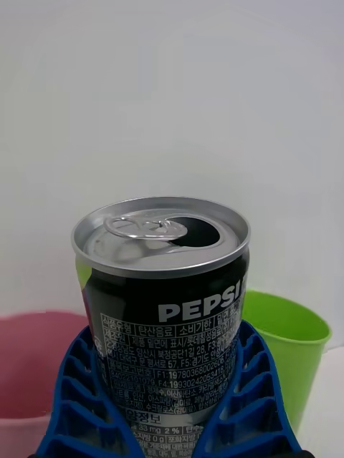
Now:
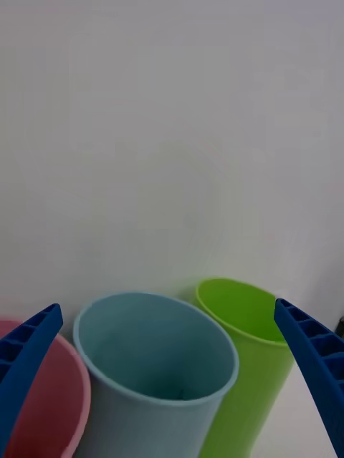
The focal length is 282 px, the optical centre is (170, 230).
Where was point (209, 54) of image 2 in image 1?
[213, 113]
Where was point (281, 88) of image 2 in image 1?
[284, 125]
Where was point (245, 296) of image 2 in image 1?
[275, 308]
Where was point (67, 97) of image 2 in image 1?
[111, 159]
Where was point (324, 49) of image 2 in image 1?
[322, 87]
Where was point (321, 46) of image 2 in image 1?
[319, 86]
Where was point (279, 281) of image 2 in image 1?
[319, 298]
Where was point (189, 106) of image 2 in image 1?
[201, 152]
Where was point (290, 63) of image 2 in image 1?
[290, 104]
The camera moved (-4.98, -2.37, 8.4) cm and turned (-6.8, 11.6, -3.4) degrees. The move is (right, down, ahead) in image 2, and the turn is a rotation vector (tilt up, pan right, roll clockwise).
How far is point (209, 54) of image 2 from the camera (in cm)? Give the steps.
In image 1: (213, 113)
Lens distortion: small
Without the rotation = (213, 113) rotated by (6.8, -11.6, 3.4) degrees = (165, 75)
Parallax in x = 165 − 209 = -44 px
Pixels from centre = 165 − 170 = -5 px
Depth = (focal length × move right − pixels from centre × move ahead) ÷ parallax = (282 × (-4.98) − (-5) × 8.4) ÷ (-44) = (-1404.36 − (-42)) ÷ (-44) = -1362.36 ÷ (-44) = 31.0 cm
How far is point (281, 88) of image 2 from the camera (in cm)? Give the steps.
In image 1: (284, 125)
Lens distortion: small
Without the rotation = (284, 125) rotated by (6.8, -11.6, 3.4) degrees = (233, 98)
Parallax in x = 233 − 281 = -48 px
Pixels from centre = 233 − 170 = 63 px
Depth = (focal length × move right − pixels from centre × move ahead) ÷ parallax = (282 × (-4.98) − 63 × 8.4) ÷ (-48) = (-1404.36 − 529.2) ÷ (-48) = -1933.56 ÷ (-48) = 40.3 cm
